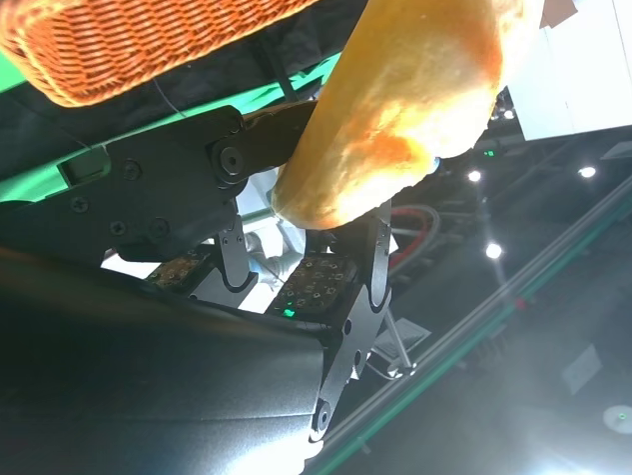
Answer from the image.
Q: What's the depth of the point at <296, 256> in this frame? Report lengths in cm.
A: ~177.9 cm
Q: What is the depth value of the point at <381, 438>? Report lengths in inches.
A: ~109.5 in
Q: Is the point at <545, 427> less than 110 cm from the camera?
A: no
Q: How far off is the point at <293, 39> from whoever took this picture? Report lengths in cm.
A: ~81.6 cm
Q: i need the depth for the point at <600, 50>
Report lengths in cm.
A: ~198.2 cm
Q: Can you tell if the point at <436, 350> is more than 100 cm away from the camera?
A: yes
